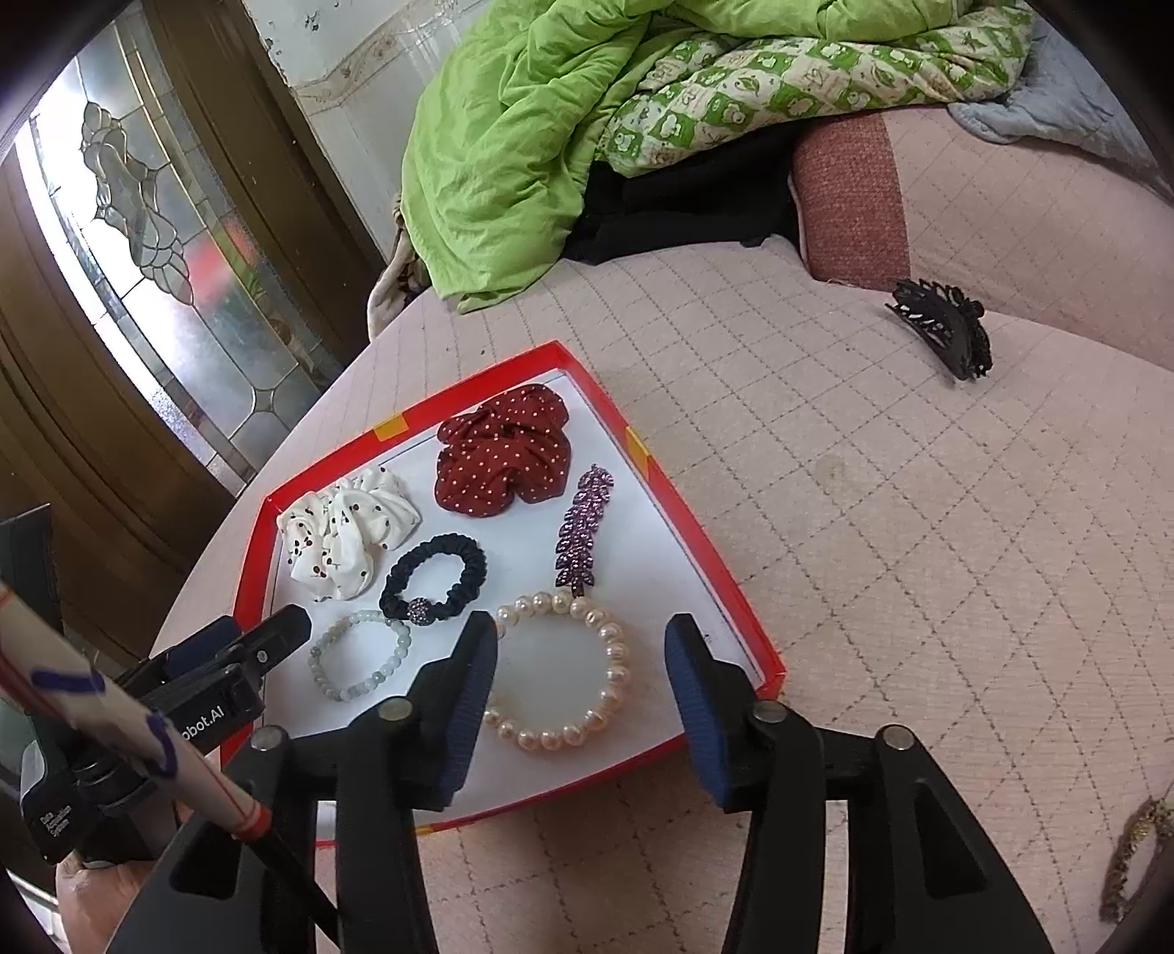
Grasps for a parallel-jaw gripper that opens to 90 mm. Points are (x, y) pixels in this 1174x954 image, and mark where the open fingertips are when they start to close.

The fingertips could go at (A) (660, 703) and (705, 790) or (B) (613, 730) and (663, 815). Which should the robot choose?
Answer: B

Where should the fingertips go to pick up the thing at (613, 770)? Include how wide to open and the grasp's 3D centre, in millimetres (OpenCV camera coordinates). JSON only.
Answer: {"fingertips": [[547, 774], [568, 835]], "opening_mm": 25, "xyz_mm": [-8, 105, 135]}

